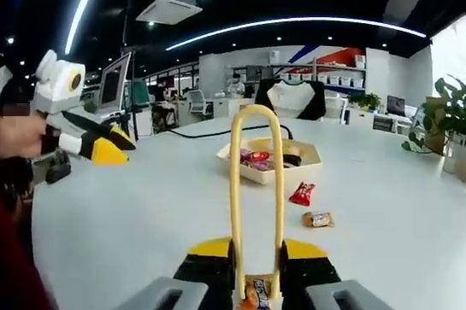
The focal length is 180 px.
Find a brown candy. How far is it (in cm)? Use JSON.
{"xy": [317, 219], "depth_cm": 19.6}
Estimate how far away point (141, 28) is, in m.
2.576
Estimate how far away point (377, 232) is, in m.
0.176
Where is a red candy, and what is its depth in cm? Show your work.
Position in the image: (302, 193)
Edges: (298, 204), (305, 182)
Span in the image = sqrt((305 - 298)**2 + (204 - 182)**2) = 23 px
Physical span ~ 3.4 cm
Distance = focal length * physical span / span in the image = 180 * 3.4 / 23 = 26.6 cm
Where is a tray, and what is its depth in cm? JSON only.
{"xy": [305, 166], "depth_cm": 28.8}
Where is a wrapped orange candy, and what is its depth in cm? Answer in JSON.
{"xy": [255, 295], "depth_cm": 10.9}
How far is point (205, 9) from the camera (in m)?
2.644
